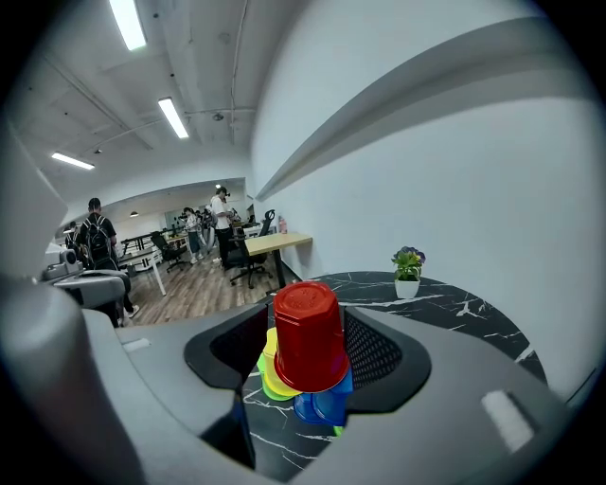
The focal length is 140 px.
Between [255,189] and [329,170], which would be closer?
[329,170]

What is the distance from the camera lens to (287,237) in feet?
5.076

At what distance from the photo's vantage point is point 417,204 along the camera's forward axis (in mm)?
486

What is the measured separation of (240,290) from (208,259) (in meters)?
2.409

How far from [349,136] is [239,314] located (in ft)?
3.124

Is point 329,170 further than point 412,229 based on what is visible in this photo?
Yes

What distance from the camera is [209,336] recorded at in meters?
0.049

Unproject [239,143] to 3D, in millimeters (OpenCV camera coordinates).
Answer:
(-1807, -2591, 3361)

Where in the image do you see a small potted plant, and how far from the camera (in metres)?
(409, 271), 0.358 metres

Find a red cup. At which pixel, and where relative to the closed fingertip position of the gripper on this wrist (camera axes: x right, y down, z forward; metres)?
(309, 335), offset (0.010, 0.012, -0.024)

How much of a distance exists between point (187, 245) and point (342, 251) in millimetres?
4367

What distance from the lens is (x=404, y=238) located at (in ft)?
1.849

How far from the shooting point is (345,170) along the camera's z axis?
82.7 centimetres

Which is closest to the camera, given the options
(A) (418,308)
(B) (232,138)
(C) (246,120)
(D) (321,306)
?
(D) (321,306)

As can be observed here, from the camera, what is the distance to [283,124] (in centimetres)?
114.6

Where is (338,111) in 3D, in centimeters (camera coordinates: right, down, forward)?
(16.7, -60.7, 55.0)

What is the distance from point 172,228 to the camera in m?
3.562

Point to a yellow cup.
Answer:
(272, 375)

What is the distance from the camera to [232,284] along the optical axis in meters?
2.072

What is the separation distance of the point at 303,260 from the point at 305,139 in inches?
50.71
